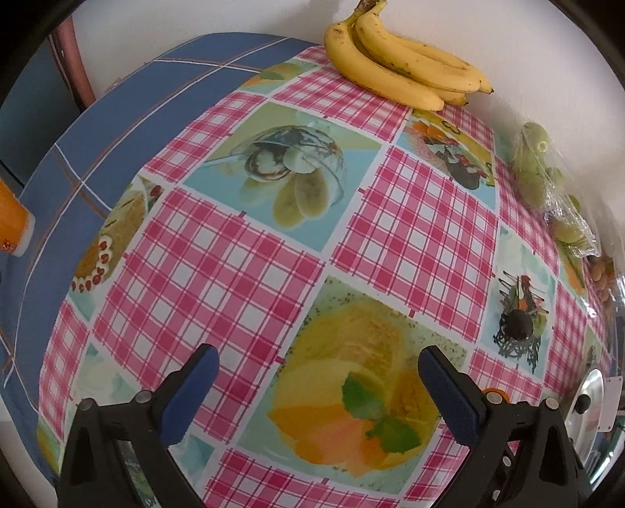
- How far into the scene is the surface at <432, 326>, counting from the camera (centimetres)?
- It's roughly 13.8 cm from the lens.
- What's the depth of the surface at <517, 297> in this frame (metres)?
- Roughly 0.155 m.
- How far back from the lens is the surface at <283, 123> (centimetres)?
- Around 17.0 cm.
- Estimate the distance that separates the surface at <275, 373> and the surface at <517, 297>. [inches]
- 8.0 in
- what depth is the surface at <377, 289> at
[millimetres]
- The surface at <377, 289> sits about 140 mm away.
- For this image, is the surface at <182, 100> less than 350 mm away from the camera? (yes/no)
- Yes
